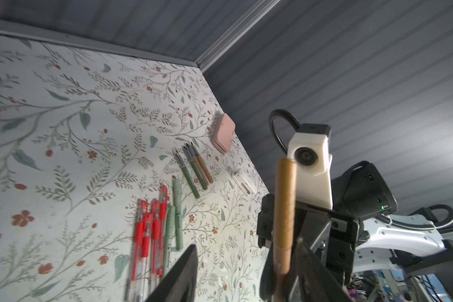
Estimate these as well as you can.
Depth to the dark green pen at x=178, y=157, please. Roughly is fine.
Around 16 in
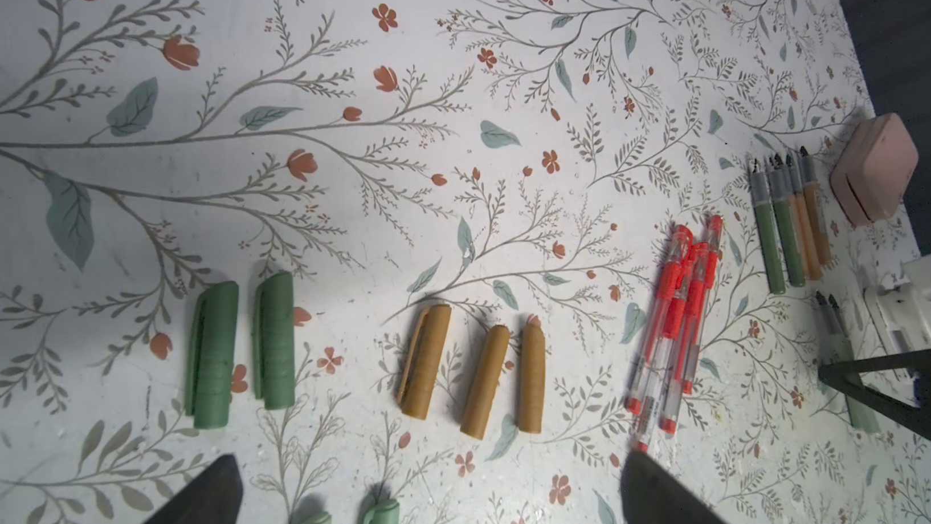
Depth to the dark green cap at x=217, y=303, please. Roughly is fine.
Around 7 in
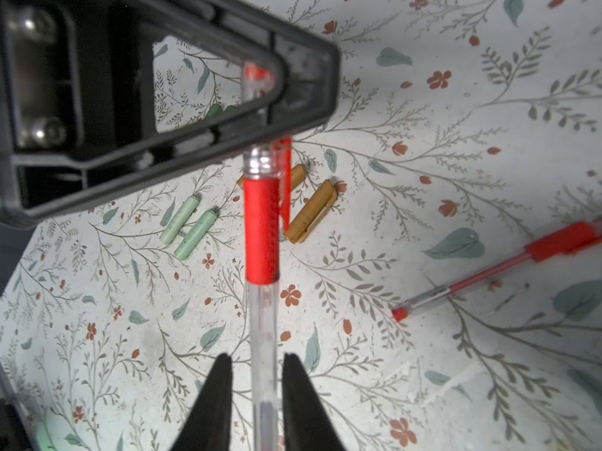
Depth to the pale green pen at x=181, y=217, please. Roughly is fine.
Around 12 in
